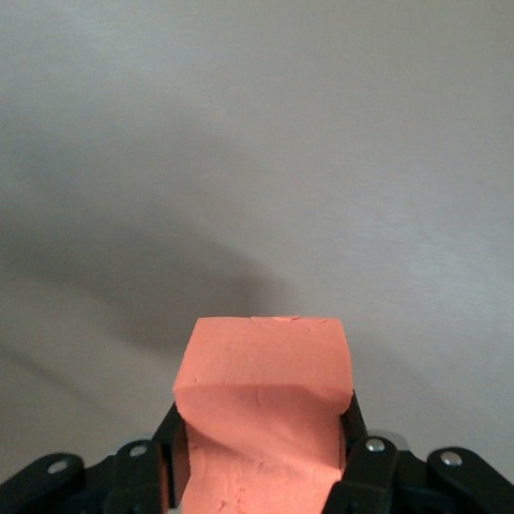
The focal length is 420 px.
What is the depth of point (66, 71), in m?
0.22
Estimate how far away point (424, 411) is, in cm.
26.1
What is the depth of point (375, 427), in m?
0.26
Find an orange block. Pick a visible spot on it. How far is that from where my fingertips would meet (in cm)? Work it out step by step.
Where the fingertips would meet: at (267, 409), depth: about 16.4 cm
Orange block: at (262, 390), depth: about 13.8 cm
Forward = object depth - fingertip depth = 13.8 - 16.4 = -2.6 cm
Right of the fingertips: about 0.0 cm
Down from the fingertips: about -1.6 cm
Total distance = sqrt(forward^2 + right^2 + down^2) = sqrt((-2.6)^2 + 0.0^2 + (-1.6)^2) = 3.1 cm
